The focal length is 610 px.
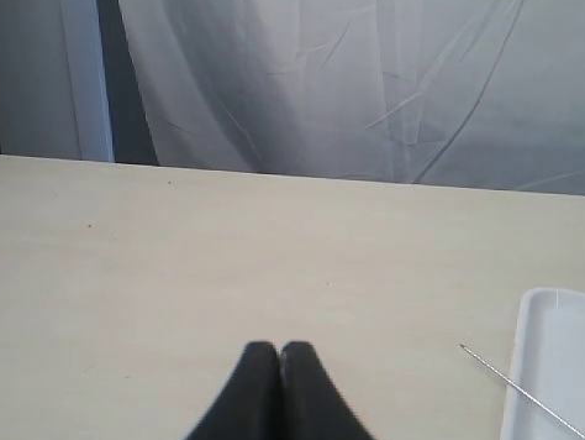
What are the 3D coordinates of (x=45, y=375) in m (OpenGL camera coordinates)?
(-0.162, -0.101, -0.395)

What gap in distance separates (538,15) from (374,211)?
323mm

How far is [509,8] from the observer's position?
731mm

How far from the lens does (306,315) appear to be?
1.528ft

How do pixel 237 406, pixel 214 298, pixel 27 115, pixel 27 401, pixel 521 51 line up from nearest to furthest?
pixel 237 406, pixel 27 401, pixel 214 298, pixel 521 51, pixel 27 115

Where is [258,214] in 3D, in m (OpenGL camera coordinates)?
(-0.035, 0.006, -0.615)

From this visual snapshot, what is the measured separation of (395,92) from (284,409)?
2.424 ft

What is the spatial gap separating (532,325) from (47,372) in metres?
0.353

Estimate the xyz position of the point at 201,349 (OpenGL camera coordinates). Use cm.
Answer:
(-6.4, -9.1, -42.5)

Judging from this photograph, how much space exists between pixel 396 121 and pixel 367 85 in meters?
0.062

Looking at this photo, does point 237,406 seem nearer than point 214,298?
Yes

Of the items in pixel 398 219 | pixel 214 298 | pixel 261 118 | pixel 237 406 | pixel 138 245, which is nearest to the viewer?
pixel 237 406

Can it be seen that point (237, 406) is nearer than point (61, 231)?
Yes

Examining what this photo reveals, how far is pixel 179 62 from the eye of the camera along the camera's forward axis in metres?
0.883

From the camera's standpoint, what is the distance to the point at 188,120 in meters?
0.928

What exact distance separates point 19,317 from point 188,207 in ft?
0.709

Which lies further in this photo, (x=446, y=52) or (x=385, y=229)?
(x=446, y=52)

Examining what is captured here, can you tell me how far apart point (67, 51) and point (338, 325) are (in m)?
0.717

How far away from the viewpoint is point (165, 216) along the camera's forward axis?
23.59 inches

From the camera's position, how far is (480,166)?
819 mm

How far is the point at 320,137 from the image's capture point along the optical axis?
2.776 feet

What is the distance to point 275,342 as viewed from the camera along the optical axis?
1.427 feet

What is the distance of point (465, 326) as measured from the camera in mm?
465
